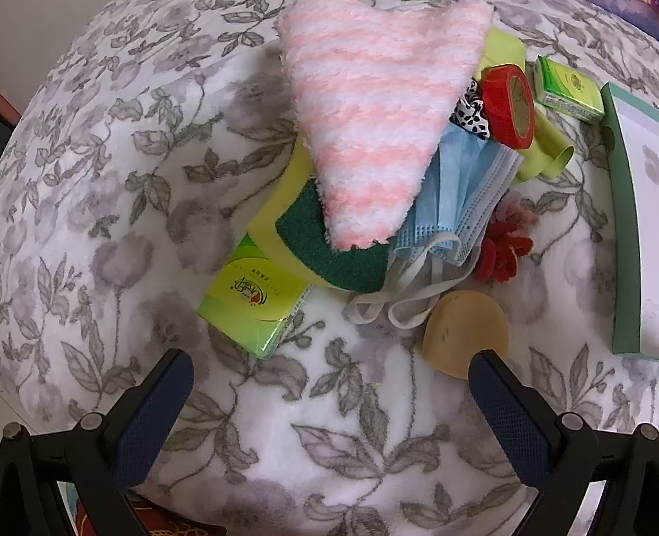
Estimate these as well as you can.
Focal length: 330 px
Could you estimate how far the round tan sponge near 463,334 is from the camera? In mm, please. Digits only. 160
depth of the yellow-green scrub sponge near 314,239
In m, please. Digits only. 0.131
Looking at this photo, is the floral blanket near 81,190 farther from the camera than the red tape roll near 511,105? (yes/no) yes
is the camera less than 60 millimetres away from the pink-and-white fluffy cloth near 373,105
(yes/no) no
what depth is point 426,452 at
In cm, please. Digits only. 15.9
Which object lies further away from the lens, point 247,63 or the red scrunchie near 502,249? point 247,63
